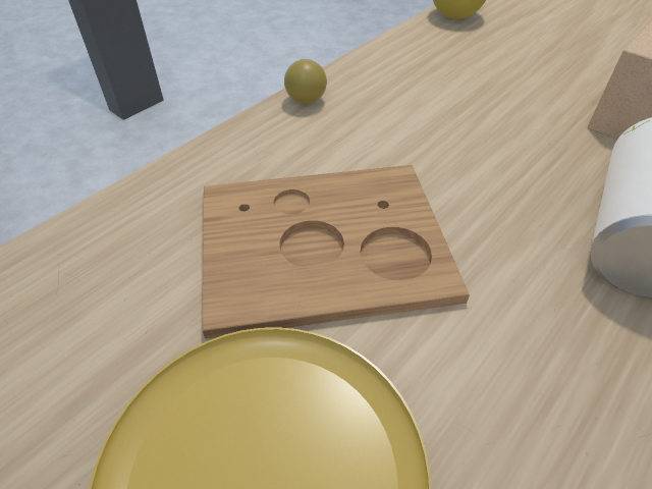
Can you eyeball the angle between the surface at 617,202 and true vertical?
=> about 30 deg
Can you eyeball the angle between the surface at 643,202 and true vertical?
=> about 56 deg
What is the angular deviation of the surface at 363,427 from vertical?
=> about 90 deg
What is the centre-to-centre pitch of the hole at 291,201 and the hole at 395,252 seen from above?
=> about 88 millimetres
